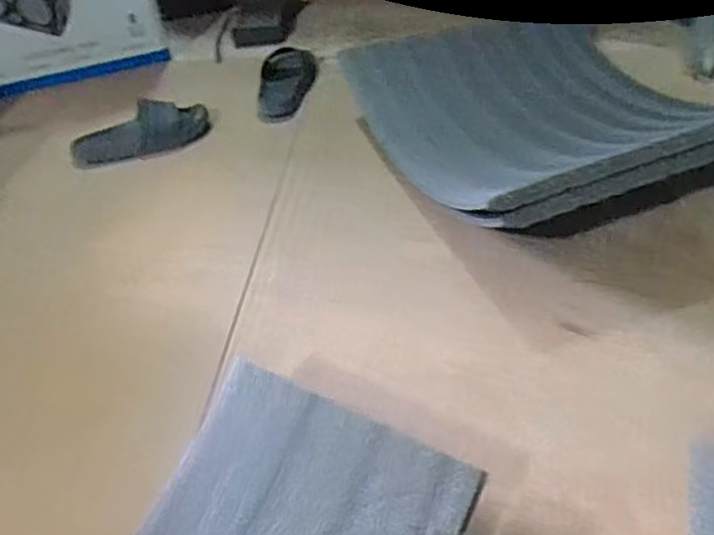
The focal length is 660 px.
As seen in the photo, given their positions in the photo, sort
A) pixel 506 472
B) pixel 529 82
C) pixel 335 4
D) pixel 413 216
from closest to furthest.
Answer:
pixel 506 472 → pixel 413 216 → pixel 529 82 → pixel 335 4

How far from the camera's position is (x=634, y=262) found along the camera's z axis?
2.971ft

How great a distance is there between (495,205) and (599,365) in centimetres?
22.9

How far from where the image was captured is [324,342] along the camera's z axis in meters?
0.867

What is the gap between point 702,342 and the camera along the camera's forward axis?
792 mm

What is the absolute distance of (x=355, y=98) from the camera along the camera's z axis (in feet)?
4.142

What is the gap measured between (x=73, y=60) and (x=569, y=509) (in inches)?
56.83

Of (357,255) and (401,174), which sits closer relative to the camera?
(357,255)

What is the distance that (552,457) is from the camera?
0.702 m

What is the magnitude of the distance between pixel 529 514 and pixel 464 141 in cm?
69.0

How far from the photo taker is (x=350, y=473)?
61.7 cm

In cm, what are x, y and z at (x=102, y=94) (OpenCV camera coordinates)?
(-59.5, -40.4, 153.4)

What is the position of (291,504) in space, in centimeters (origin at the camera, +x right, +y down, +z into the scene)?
(-6.1, 22.2, 61.4)

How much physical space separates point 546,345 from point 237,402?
39.0cm

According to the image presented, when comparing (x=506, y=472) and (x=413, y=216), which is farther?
(x=413, y=216)

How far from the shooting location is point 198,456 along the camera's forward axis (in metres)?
0.662

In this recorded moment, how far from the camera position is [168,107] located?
51.97 inches

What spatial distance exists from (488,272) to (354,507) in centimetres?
43.4

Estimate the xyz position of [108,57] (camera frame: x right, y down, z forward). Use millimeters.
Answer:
(-585, -495, 1549)

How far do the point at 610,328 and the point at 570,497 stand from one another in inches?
9.61

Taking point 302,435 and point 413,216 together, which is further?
point 413,216

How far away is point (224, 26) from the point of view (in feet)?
5.577

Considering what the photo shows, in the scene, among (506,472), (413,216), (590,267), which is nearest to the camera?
(506,472)
